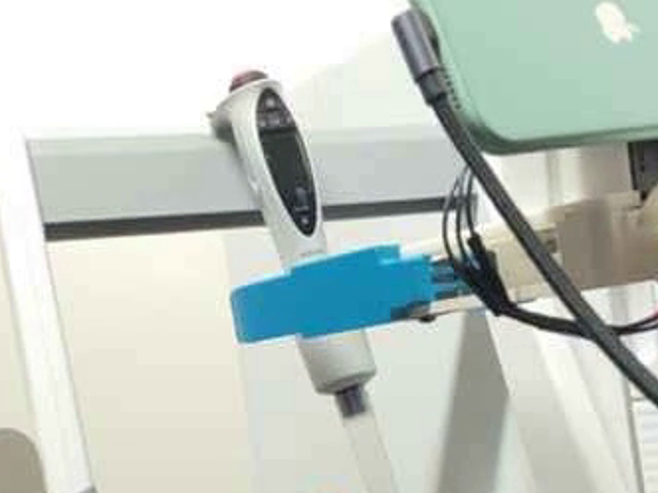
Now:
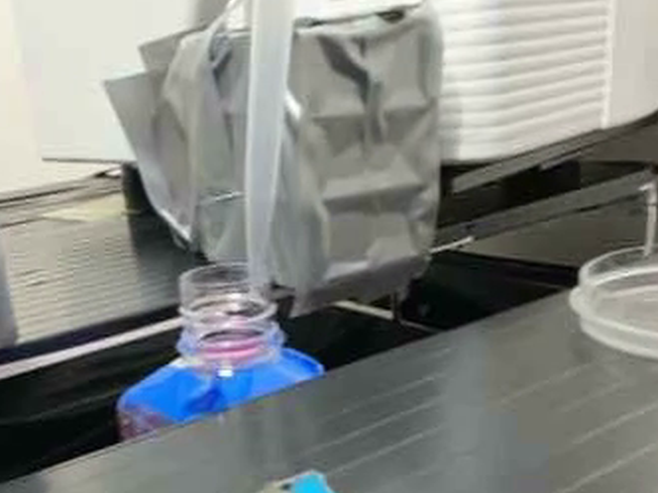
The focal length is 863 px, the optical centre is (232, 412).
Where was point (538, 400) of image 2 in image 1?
out of view
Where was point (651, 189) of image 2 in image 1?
out of view
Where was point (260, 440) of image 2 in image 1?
out of view
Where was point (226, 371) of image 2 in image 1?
out of view
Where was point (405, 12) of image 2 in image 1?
out of view
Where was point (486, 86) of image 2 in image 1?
out of view
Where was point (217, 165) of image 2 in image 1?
out of view
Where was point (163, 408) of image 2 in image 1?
out of view
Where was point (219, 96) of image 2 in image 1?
out of view
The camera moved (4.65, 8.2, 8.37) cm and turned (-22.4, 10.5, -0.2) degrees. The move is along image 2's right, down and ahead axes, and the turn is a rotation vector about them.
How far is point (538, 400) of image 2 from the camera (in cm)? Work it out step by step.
Same point in image 1: out of view, so can't triangulate
Estimated depth ≈ 26.7 cm
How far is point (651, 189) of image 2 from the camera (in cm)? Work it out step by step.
Same point in image 1: out of view, so can't triangulate
Estimated depth ≈ 61.1 cm
